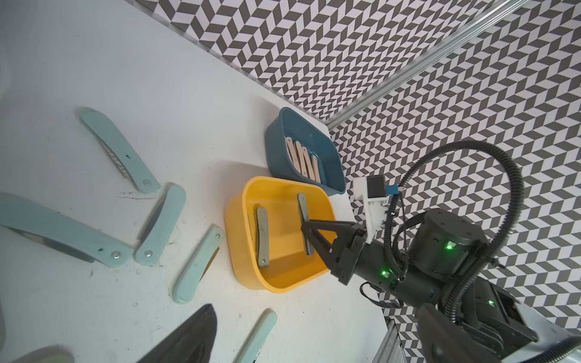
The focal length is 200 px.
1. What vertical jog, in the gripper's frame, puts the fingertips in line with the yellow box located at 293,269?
8.3 in down
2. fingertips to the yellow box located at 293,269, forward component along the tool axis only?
9.0 in
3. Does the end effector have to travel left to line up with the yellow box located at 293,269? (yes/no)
yes
